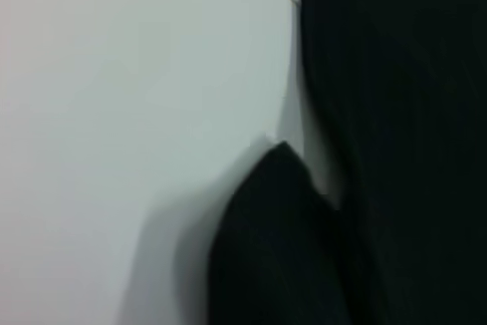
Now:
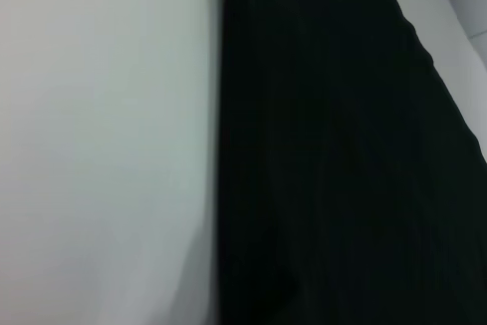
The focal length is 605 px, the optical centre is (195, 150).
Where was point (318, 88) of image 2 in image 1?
[401, 69]
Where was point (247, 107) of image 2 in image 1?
[350, 112]
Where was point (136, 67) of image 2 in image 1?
[266, 114]
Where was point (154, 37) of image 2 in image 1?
[272, 83]
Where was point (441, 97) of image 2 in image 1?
out of view
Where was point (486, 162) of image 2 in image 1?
out of view
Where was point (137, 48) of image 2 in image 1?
[263, 98]
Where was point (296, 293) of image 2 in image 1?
[420, 254]
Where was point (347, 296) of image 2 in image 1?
[460, 243]
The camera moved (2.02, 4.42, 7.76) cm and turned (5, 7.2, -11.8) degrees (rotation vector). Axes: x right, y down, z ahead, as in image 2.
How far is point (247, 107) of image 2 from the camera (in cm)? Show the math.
In image 1: (350, 112)
Lens distortion: small
With the camera's turn undone = (350, 112) rotated by (-5, -7.2, 11.8) degrees = (271, 189)
Parallax in y = 189 - 107 = 82 px
Pixels from centre = 189 - 150 = 39 px
Depth = (focal length * move down - pixels from centre * move ahead) / parallax = (605 * 4.42 - 39 * 7.76) / 82 = (2674.1 - 302.64) / 82 = 2371.46 / 82 = 28.9 cm
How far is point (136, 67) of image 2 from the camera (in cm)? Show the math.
In image 1: (266, 114)
Lens distortion: small
With the camera's turn undone = (266, 114) rotated by (-5, -7.2, 11.8) degrees = (191, 174)
Parallax in y = 174 - 67 = 107 px
Pixels from centre = 174 - 150 = 24 px
Depth = (focal length * move down - pixels from centre * move ahead) / parallax = (605 * 4.42 - 24 * 7.76) / 107 = (2674.1 - 186.24) / 107 = 2487.86 / 107 = 23.3 cm
